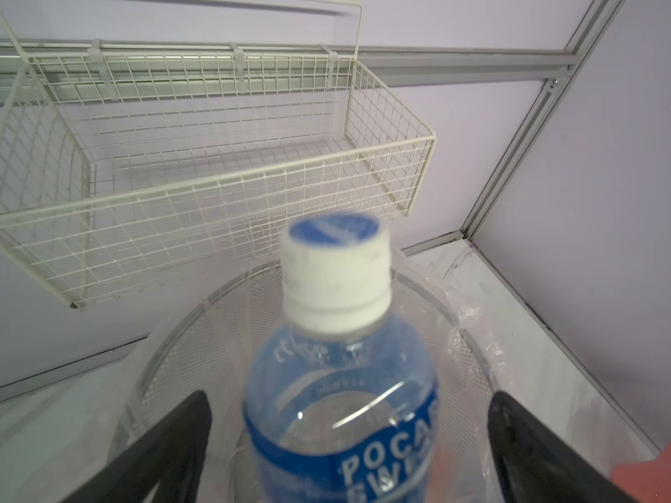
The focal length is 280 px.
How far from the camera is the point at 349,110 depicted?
0.347 metres

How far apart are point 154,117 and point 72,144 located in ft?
0.222

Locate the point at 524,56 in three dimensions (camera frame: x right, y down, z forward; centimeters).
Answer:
(28.8, -27.7, 40.8)

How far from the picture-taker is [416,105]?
1.335 ft

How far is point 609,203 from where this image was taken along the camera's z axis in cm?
47.6

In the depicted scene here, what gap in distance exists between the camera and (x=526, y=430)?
0.074 meters

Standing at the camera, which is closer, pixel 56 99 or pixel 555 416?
pixel 56 99

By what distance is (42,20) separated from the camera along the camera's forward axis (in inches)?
8.32

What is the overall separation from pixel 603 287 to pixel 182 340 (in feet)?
2.294

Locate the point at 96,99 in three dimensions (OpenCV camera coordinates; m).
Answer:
(-0.197, -0.117, 0.244)

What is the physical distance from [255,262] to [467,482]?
0.226 metres

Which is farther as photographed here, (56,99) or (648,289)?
(648,289)

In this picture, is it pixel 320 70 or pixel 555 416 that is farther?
pixel 555 416

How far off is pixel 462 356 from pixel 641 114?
50.1cm

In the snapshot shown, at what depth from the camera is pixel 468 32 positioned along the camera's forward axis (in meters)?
0.359

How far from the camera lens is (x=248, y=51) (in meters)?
0.267

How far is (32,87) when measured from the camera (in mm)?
225

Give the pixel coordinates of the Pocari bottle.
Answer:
[339,414]
